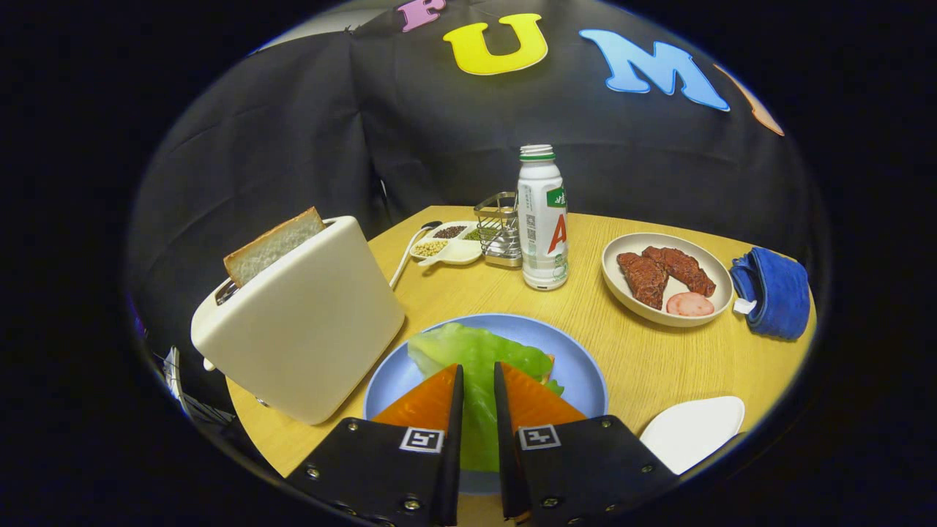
gripper aperture needed for the bottle at (542, 219)? Report lengths in m.
Answer: Approximately 0.057 m.
closer to camera: the light blue plate at (578, 365) or the meat at (662, 271)?
Answer: The closer one is the light blue plate.
Estimate, in the real 3D scene, the distance from the bottle at (542, 219) to the toaster at (304, 329). Report lengths in m.
Answer: approx 0.271 m
What is the distance between the camera and the toaster at (304, 329)? Report lengths in m.
Answer: It's roughly 0.153 m from the lens.
